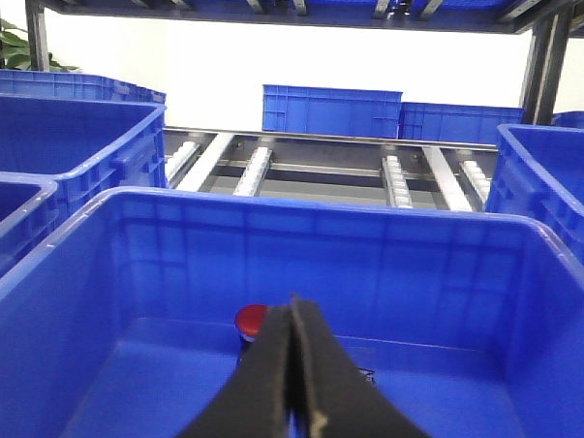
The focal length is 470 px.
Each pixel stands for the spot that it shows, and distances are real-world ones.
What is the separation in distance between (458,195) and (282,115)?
64.9 centimetres

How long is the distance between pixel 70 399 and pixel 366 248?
0.29 metres

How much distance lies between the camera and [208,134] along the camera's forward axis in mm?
1039

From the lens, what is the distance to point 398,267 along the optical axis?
1.515ft

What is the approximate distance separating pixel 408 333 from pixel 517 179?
24.2 centimetres

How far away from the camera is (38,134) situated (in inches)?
30.89

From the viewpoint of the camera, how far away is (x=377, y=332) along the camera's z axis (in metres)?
0.50

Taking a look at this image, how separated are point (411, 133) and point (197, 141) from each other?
2.315ft

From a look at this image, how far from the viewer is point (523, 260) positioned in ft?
1.42

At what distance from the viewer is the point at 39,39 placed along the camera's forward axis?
1.89 meters

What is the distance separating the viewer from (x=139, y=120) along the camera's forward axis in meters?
0.74

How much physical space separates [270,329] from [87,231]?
1.202 feet

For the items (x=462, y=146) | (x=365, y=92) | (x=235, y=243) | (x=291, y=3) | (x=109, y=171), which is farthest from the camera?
(x=291, y=3)

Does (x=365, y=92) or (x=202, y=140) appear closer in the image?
(x=202, y=140)

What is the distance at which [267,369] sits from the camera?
84mm

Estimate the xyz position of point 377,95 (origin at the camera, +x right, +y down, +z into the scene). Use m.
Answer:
(0.223, -0.323, 1.238)

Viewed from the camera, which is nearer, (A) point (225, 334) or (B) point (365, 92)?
(A) point (225, 334)

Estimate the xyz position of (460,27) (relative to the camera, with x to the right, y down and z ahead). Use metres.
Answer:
(0.549, -0.624, 1.550)

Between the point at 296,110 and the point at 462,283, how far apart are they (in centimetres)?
89.8

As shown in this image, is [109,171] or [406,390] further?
[109,171]

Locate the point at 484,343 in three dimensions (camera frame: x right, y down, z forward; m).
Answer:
(0.195, 0.126, 0.487)

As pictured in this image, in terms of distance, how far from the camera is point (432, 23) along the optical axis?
5.126 ft

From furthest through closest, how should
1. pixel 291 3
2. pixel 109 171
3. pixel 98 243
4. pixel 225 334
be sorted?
pixel 291 3
pixel 109 171
pixel 225 334
pixel 98 243
